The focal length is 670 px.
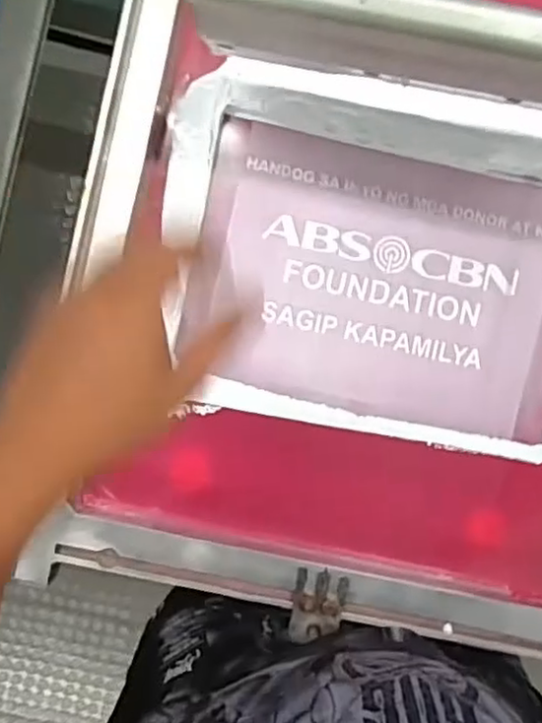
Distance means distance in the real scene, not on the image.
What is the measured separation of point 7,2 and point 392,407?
0.435 m

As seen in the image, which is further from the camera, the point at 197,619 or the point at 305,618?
the point at 197,619

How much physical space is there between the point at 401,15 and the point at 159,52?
0.771ft

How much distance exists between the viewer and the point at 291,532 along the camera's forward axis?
567 mm

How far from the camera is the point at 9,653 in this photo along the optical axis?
138.1 cm

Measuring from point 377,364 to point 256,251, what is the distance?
0.132 meters

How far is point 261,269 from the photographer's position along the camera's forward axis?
0.528 m

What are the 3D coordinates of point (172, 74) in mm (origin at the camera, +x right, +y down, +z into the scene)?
(-76, -229, 535)

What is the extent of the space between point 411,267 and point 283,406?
0.498 feet

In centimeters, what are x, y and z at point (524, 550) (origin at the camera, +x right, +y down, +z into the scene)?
(20.9, 15.5, 53.1)

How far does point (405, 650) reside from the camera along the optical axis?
41.5cm

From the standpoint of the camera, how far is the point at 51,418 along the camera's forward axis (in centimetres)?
29.3

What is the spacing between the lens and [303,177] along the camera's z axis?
52.6 cm

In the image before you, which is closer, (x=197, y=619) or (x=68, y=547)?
(x=68, y=547)

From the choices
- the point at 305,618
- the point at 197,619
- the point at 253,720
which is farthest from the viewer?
the point at 197,619

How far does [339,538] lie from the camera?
57.1cm

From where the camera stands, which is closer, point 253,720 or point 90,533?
point 253,720

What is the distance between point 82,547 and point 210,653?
141 mm

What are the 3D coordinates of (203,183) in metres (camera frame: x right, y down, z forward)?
(-0.051, -0.139, 0.525)

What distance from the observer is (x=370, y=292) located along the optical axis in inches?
20.74

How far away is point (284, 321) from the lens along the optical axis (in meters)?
0.528

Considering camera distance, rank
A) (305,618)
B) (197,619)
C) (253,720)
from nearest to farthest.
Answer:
(253,720) < (305,618) < (197,619)

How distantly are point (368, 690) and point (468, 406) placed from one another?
0.246 m
